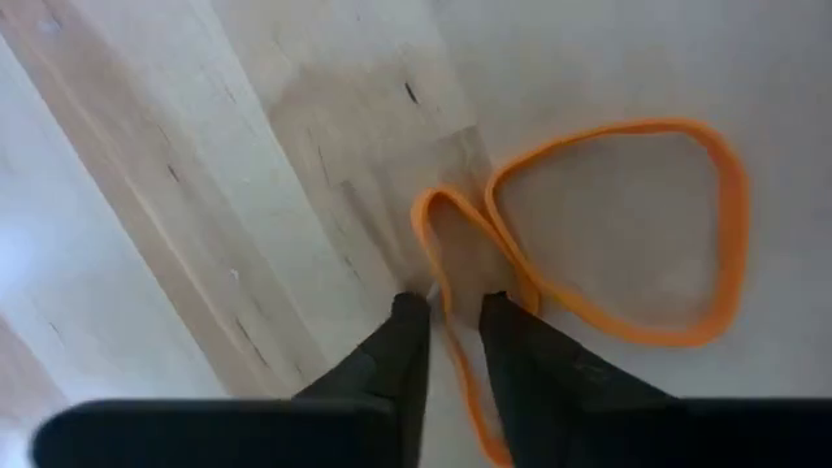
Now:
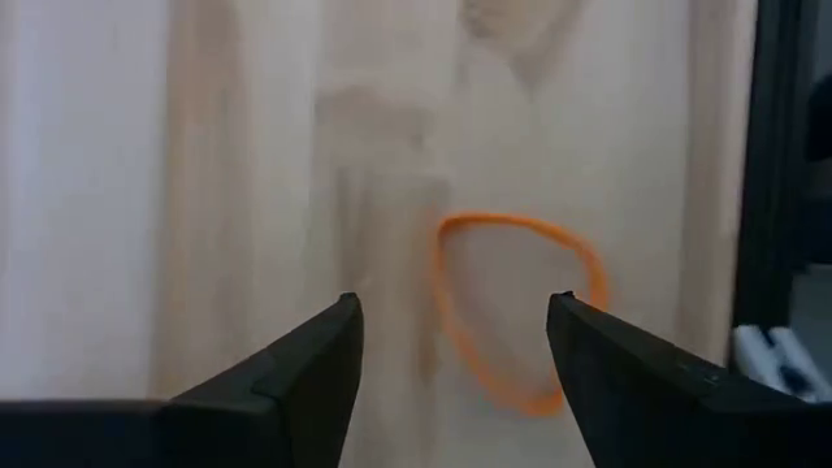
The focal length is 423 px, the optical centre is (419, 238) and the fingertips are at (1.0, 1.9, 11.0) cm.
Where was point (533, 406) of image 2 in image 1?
[686, 335]
